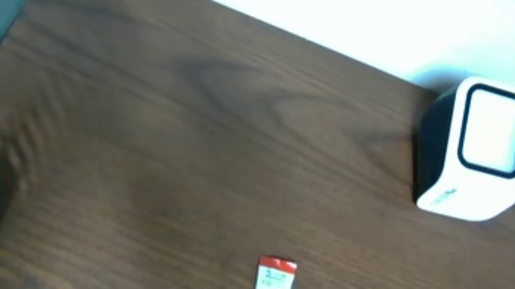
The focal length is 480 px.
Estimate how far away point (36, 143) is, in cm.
42.6
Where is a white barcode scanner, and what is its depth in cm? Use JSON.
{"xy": [474, 137], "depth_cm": 45.3}
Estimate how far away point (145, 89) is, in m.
0.47
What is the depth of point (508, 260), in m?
0.50
